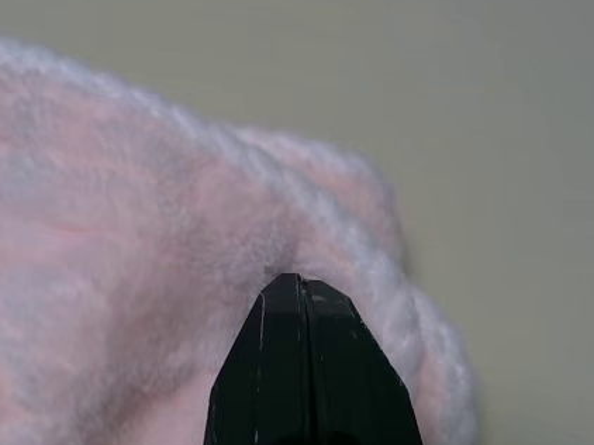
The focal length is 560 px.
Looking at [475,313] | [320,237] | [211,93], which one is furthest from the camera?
[211,93]

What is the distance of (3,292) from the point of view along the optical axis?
4.24 inches

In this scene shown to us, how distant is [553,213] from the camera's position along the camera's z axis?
19.4 centimetres

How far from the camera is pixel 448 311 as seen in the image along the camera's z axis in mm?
164

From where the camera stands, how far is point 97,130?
132 mm

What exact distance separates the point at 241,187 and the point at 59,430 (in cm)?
6.2

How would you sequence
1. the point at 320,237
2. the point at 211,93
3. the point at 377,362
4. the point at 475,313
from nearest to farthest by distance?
the point at 377,362
the point at 320,237
the point at 475,313
the point at 211,93

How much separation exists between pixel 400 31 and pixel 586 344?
0.160 metres

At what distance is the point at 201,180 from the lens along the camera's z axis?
0.124 m

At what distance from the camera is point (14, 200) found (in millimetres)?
123

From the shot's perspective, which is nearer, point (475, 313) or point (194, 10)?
point (475, 313)

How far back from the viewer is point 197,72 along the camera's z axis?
0.753ft

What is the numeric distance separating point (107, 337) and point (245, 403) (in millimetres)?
37

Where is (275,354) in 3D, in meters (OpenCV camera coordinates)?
(-0.004, 0.022, 0.090)

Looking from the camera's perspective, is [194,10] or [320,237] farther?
[194,10]

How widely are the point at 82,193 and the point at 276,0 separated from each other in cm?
18.4

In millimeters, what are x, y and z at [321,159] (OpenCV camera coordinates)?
(6, -16, 146)

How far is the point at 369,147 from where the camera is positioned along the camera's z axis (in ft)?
0.681

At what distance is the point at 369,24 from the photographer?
0.263 metres

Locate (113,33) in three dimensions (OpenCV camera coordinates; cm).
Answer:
(-8.2, -8.4, 24.4)

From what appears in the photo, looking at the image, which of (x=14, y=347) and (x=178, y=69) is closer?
(x=14, y=347)

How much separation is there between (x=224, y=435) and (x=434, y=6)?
25.4 cm

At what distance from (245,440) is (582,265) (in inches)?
5.64
